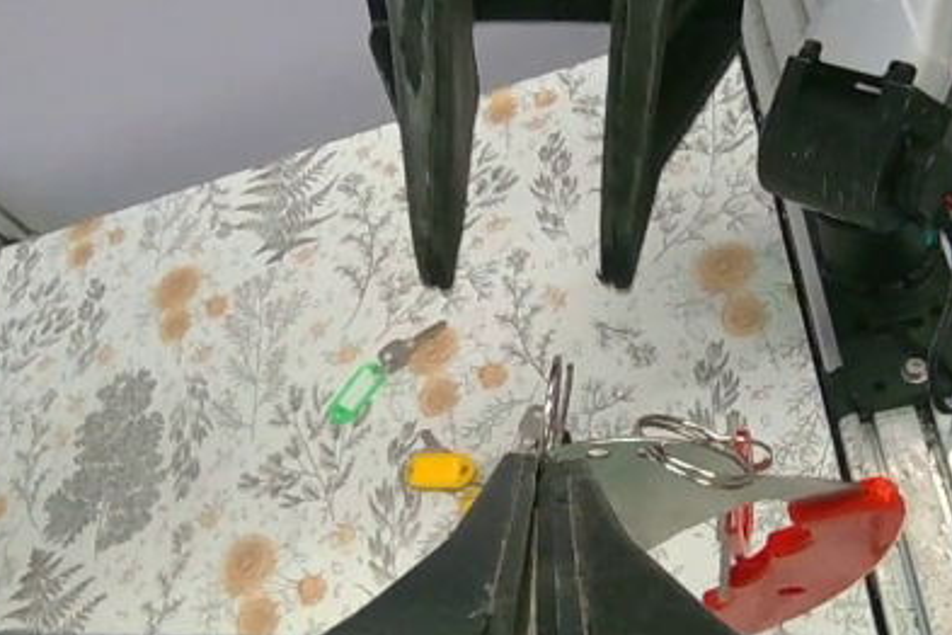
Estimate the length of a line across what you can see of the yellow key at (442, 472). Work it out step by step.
Real size ≈ 4.4 cm
Edge pixels: (408, 472), (476, 472)
Size in pixels = 476 − 408 = 68 px
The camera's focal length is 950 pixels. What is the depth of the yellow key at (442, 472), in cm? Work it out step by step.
Depth = focal length × real size ÷ size in pixels = 950 × 4.4 ÷ 68 = 61.5 cm
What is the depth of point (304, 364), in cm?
67.6
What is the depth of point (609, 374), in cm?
58.3
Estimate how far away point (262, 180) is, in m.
0.81
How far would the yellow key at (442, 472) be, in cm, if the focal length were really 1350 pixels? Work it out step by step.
Depth = focal length × real size ÷ size in pixels = 1350 × 4.4 ÷ 68 = 87.4 cm
